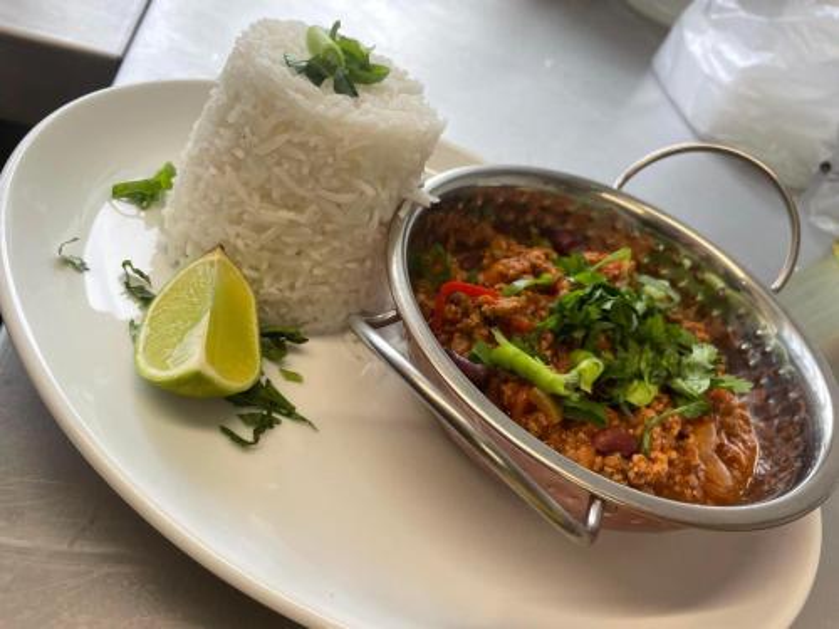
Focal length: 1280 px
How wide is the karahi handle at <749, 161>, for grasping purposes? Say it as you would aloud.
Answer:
sixty millimetres
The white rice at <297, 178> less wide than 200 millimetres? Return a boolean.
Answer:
true
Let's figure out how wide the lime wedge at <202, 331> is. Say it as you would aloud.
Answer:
thirty-four millimetres
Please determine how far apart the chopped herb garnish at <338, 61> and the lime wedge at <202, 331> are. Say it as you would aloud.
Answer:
one hundred six millimetres
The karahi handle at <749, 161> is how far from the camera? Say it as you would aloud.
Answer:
four hundred eighty millimetres
